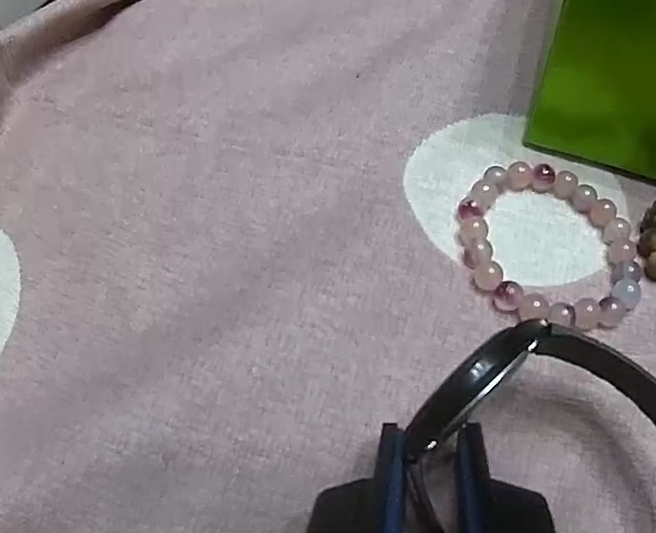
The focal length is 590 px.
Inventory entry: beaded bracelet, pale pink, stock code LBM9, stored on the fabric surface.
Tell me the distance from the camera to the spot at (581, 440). The depth is 127 mm.
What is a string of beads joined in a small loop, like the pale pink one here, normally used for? Wearing on the wrist as jewellery
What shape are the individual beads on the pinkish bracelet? Round
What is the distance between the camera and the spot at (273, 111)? The camera is 196 mm from the spot at (273, 111).
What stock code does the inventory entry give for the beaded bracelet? LBM9
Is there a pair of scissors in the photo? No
